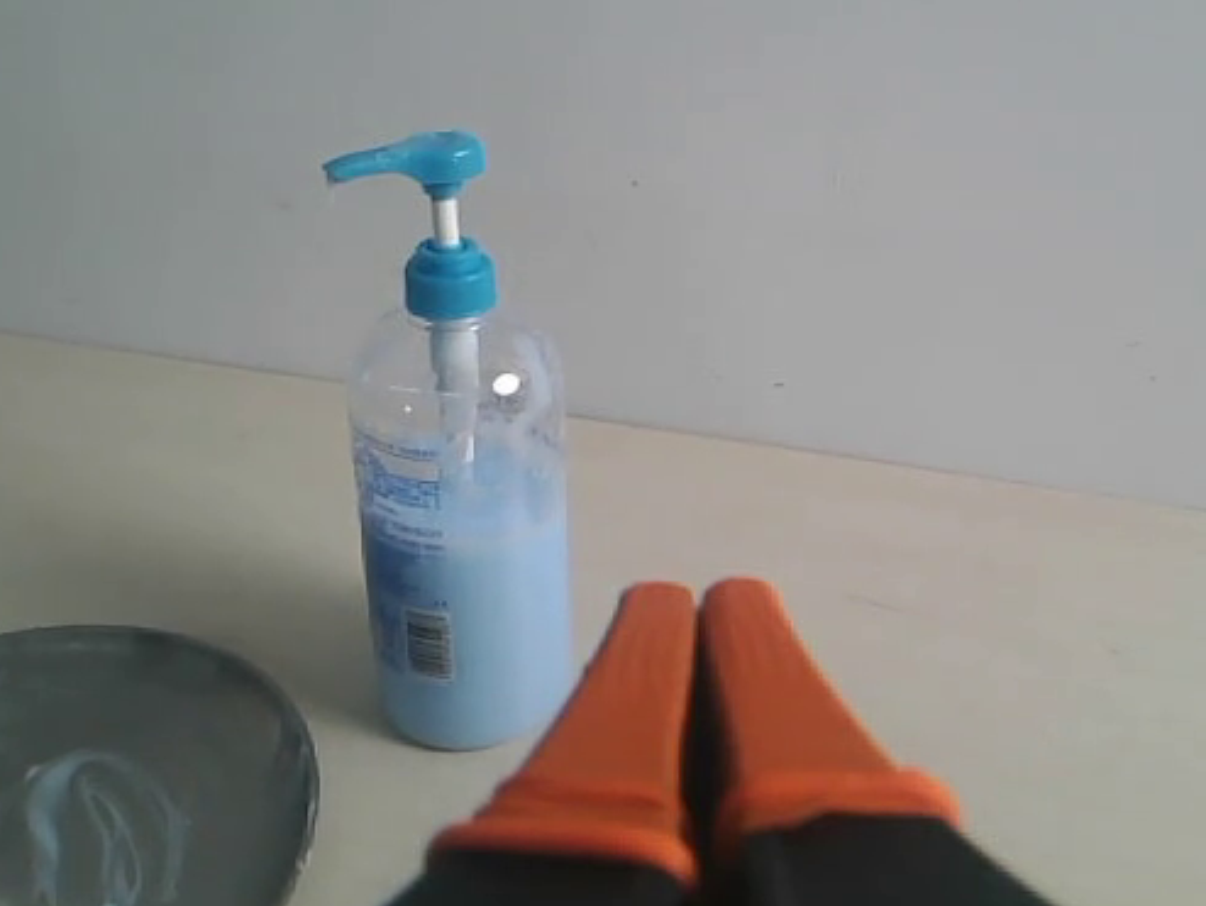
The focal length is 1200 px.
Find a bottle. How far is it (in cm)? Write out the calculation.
Location: (455, 387)
Endpoints: (352, 450), (563, 430)
Apparent size = √((563 − 352)² + (450 − 430)²) = 212 px
Physical size ≈ 8.4 cm
Depth = focal length × physical size ÷ apparent size = 1200 × 8.4 ÷ 212 = 47.5 cm
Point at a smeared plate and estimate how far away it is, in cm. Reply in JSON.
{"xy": [113, 777], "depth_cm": 50.2}
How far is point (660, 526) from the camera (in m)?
0.682
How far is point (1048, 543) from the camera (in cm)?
67.2
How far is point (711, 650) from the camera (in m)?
0.101
